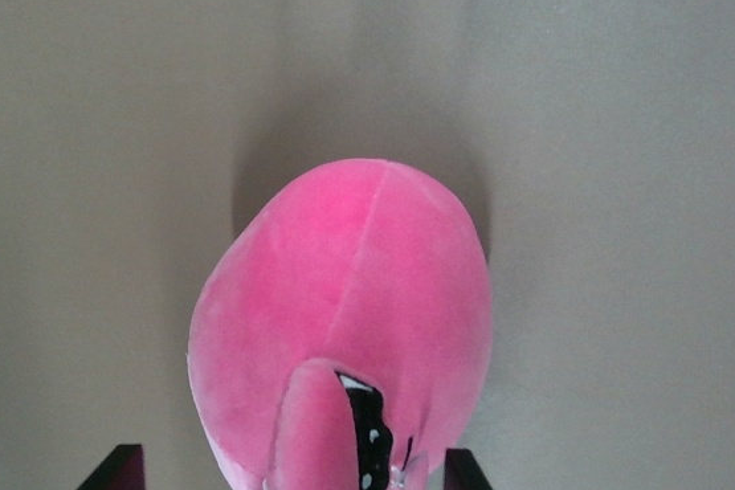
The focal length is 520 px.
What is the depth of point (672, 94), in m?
0.23
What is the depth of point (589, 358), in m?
0.29
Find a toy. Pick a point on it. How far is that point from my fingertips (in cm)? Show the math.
Where the fingertips would meet: pixel (294, 480), depth ≈ 16.4 cm
Toy: pixel (339, 347), depth ≈ 17.8 cm
Forward = object depth - fingertip depth = 17.8 - 16.4 = 1.4 cm
Right of the fingertips ≈ 1.5 cm
Down from the fingertips ≈ -4.1 cm
Straight-line distance = √(forward² + right² + down²) = √(1.4² + 1.5² + (-4.1)²) = 4.6 cm
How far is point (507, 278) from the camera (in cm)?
28.4
